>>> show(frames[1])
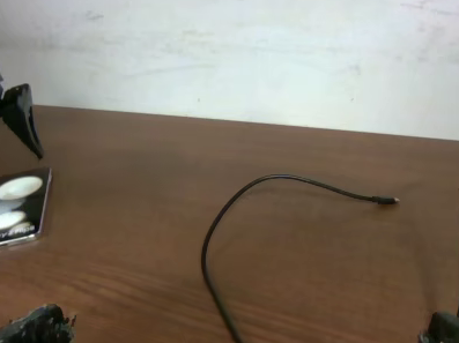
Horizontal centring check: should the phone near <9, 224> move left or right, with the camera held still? Right.
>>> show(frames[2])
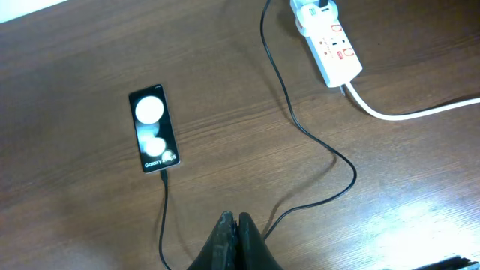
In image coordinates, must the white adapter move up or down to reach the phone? Down.
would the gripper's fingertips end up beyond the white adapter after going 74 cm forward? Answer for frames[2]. Yes.
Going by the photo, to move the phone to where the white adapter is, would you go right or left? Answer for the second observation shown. Right.
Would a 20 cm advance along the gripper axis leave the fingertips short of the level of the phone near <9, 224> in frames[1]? Yes.
